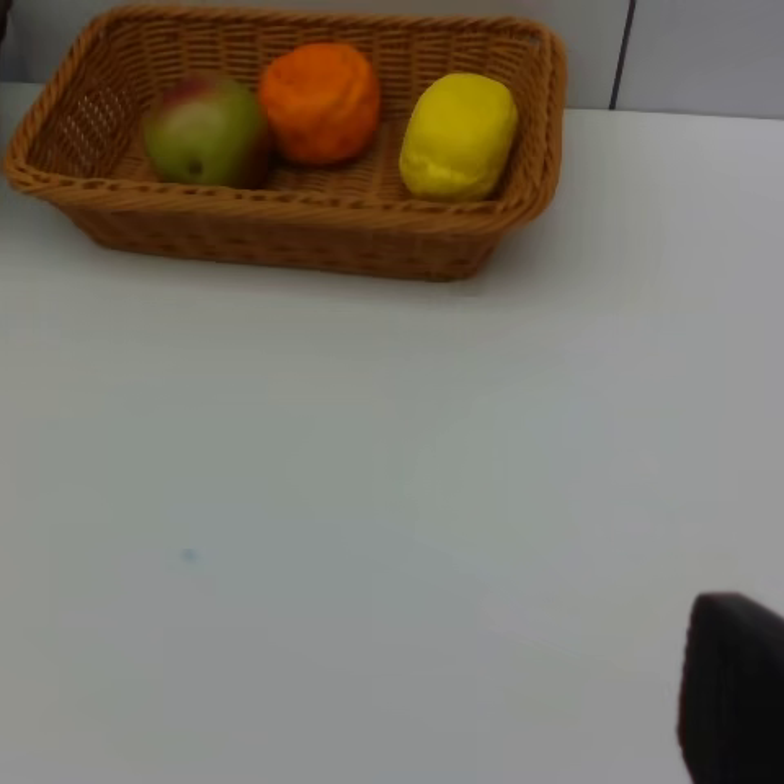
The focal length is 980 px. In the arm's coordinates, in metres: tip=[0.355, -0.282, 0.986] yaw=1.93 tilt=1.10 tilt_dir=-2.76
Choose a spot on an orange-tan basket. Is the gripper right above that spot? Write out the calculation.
Orange-tan basket: pixel (285, 227)
Spot straight below the gripper: below the picture
Gap right in the picture ≈ -0.004 m
Gap up in the picture ≈ 0.352 m
Picture right, in the arm's axes = (cos(yaw), sin(yaw)) = (cos(1.93), sin(1.93)) = (-0.352, 0.936)
Picture up, in the arm's axes = (-sin(yaw), cos(yaw)) = (-0.936, -0.352)
Move = gap right × picture right + gap up × picture up = -0.004 × (-0.352, 0.936) + 0.352 × (-0.936, -0.352) = (-0.328, -0.128) m
New position = tip + move = (0.355, -0.282) + (-0.328, -0.128) = (0.027, -0.410) m
Distance to move = √((-0.328)² + (-0.128)²) = 0.352 m
Lined up (within 0.02 m)? 0.352 ≥ 0.02, so no
